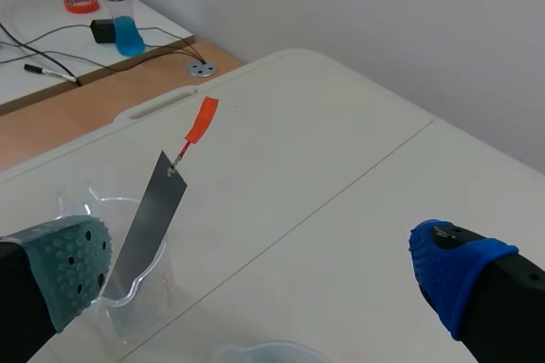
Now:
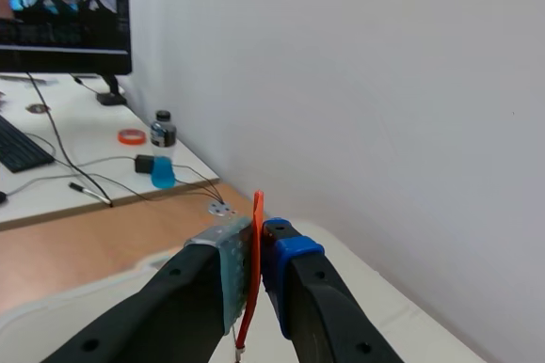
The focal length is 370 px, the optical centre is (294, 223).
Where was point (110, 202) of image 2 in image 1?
[76, 80]
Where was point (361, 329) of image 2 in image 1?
on the gripper
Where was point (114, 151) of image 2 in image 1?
[64, 21]
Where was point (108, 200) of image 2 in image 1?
[74, 78]
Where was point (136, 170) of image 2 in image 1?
[97, 41]
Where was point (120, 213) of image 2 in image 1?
[91, 89]
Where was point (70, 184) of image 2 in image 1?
[25, 67]
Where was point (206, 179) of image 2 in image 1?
[180, 38]
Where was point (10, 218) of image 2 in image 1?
out of view
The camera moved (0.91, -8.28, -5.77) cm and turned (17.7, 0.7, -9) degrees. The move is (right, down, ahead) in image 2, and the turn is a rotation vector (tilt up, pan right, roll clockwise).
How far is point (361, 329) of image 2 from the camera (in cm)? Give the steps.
In image 1: it moves with the camera, so can't triangulate
Depth ≈ 7.0 cm
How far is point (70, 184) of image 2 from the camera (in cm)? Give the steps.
In image 1: (25, 67)
Lens distortion: too large to triangulate
Depth ≈ 98.5 cm
